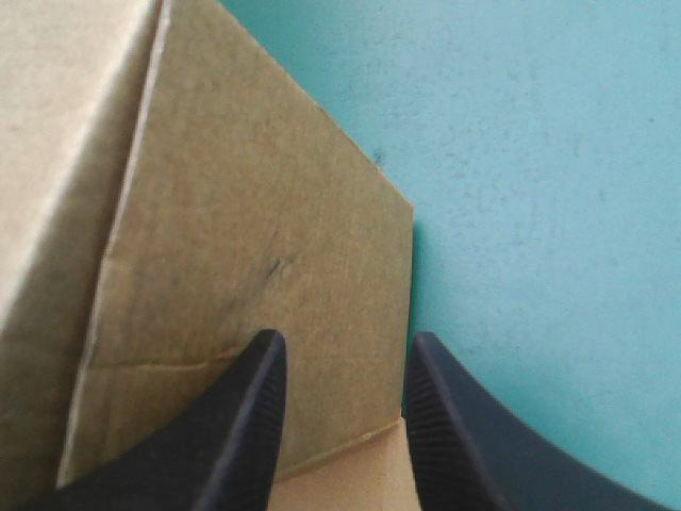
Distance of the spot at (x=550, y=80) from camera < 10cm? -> No.
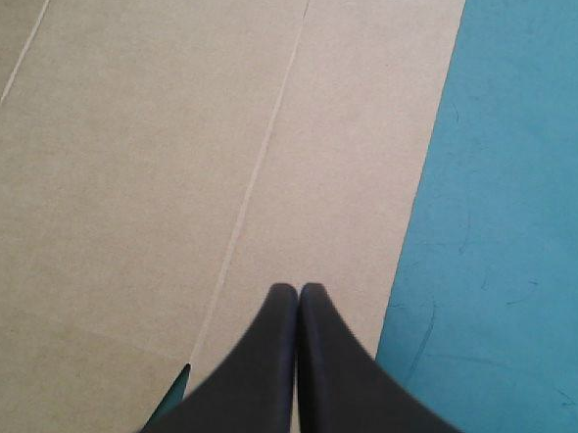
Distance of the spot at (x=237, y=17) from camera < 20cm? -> No.
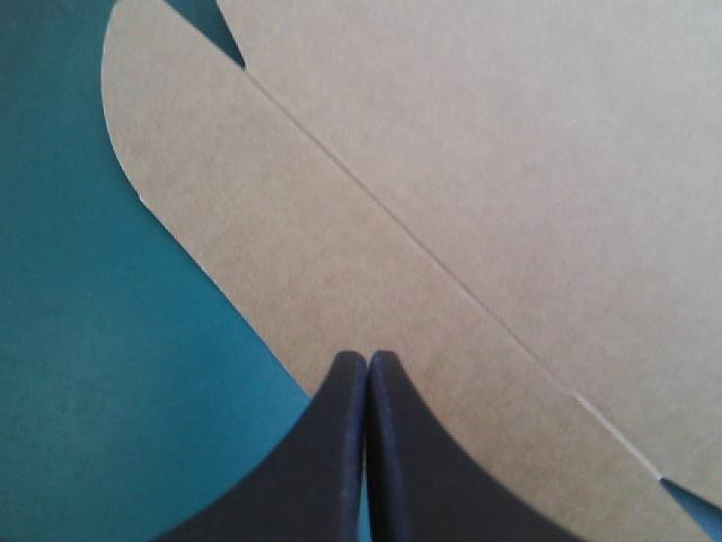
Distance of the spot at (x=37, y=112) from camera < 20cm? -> No.
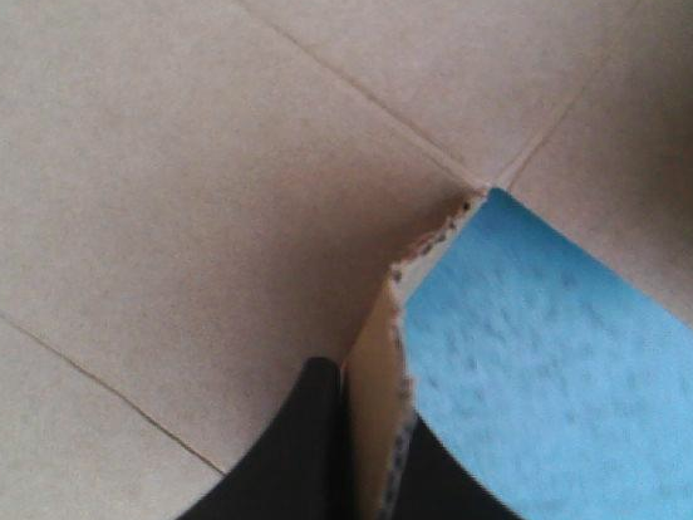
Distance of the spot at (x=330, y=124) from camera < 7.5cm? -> No.
